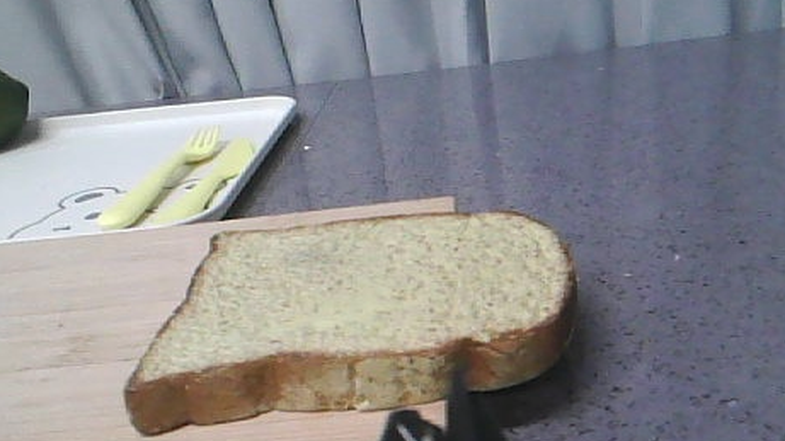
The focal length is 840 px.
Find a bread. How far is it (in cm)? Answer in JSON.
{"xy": [365, 309], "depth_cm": 27.7}
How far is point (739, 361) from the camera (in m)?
0.283
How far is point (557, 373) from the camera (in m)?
0.289
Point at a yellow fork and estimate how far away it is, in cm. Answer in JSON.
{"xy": [160, 177], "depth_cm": 51.6}
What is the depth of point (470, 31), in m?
0.748
